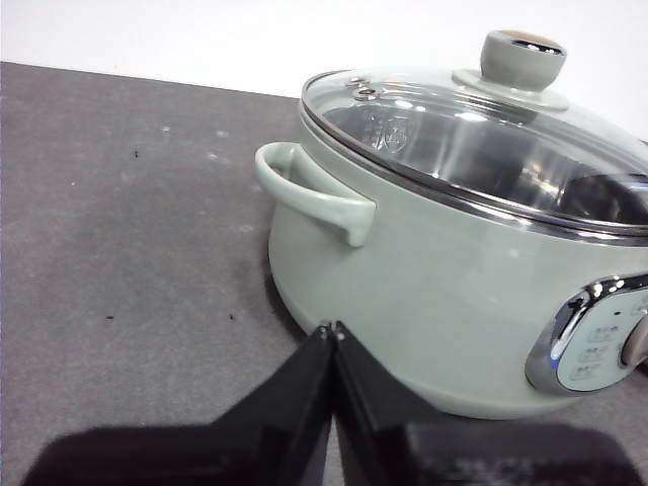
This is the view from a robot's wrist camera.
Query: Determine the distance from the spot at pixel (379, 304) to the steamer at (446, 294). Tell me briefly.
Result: About 3.5 cm apart.
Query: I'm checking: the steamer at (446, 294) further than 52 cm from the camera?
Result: No
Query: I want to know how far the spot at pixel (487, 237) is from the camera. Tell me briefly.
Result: Approximately 19.3 cm.
